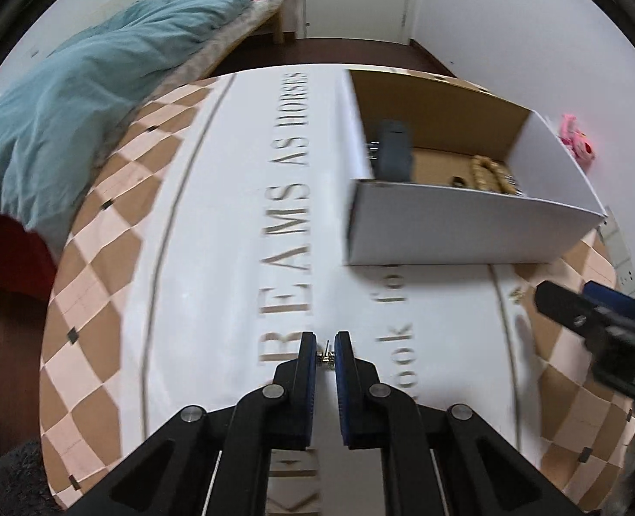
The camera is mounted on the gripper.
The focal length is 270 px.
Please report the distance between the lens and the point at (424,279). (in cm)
15.0 cm.

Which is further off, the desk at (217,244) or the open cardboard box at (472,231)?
The desk.

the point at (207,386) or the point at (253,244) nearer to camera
The point at (207,386).

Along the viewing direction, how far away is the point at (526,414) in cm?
10.4 cm.

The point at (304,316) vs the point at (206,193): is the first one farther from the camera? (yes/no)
No.

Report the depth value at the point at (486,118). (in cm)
16.8 cm.

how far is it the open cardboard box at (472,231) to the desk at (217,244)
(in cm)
15.0 cm.

